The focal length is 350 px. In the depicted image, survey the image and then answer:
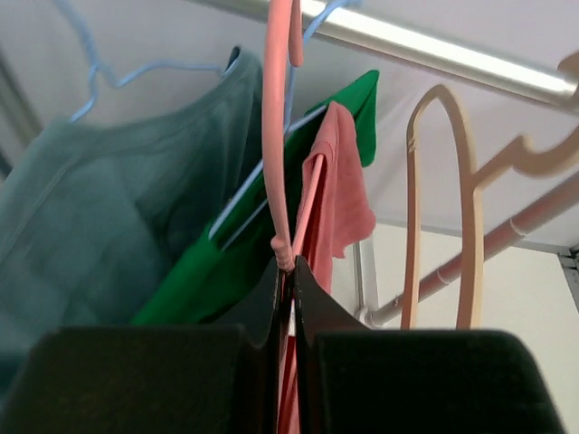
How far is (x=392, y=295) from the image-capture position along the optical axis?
683mm

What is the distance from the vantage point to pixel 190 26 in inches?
16.74

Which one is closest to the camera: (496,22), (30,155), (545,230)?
(30,155)

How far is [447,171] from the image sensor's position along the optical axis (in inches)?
24.98

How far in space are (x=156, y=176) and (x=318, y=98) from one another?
0.894 feet

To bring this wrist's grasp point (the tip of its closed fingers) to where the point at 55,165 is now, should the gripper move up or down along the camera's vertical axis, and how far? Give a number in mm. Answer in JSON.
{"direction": "up", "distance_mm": 53}

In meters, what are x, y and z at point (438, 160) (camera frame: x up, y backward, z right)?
(0.103, -0.612, 0.253)

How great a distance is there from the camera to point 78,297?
321mm

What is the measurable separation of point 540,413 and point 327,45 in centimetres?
47.1

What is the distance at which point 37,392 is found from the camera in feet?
0.102

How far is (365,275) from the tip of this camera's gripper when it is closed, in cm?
55.6

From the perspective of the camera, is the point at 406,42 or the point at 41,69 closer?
the point at 406,42

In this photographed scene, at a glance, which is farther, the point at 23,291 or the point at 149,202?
the point at 149,202

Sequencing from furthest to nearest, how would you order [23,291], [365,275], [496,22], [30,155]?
[365,275] > [496,22] > [23,291] > [30,155]

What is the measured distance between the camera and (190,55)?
459 mm

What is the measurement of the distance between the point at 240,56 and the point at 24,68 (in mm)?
344

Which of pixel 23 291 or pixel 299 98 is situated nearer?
pixel 23 291

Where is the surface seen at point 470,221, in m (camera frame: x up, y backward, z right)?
(-0.001, -0.259, 0.131)

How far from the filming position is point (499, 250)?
0.341m

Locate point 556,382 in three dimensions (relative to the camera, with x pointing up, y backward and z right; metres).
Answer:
(-0.309, -0.663, 0.500)

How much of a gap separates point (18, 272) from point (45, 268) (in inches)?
0.82

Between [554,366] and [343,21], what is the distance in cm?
79.6

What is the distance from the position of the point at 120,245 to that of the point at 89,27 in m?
0.293

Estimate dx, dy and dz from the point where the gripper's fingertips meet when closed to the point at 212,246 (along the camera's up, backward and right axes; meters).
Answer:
(-0.004, -0.138, -0.063)

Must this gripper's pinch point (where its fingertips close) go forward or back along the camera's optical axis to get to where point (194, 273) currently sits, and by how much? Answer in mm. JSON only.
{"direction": "forward", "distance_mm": 139}

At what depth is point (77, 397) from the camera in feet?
0.101

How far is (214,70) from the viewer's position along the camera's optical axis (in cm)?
46.7
